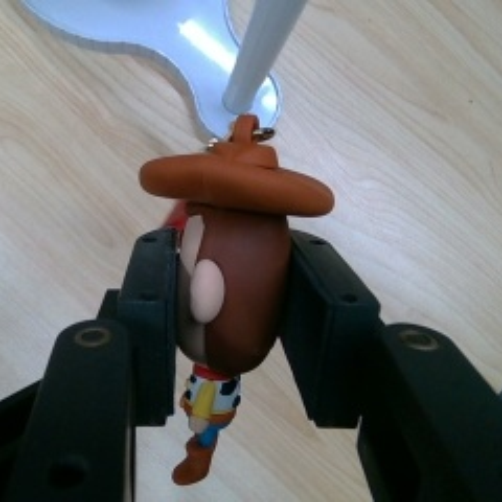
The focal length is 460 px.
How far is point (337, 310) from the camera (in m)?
0.073
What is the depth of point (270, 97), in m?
0.304
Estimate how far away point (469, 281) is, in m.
0.327
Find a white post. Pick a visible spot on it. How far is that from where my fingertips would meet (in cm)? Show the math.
Where the fingertips would meet: at (227, 277), depth: about 11.2 cm
White post: at (249, 80), depth: about 25.0 cm
Forward = object depth - fingertip depth = 25.0 - 11.2 = 13.8 cm
Right of the fingertips: about 2.3 cm
Down from the fingertips: about -10.0 cm
Total distance = sqrt(forward^2 + right^2 + down^2) = sqrt(13.8^2 + 2.3^2 + (-10.0)^2) = 17.2 cm
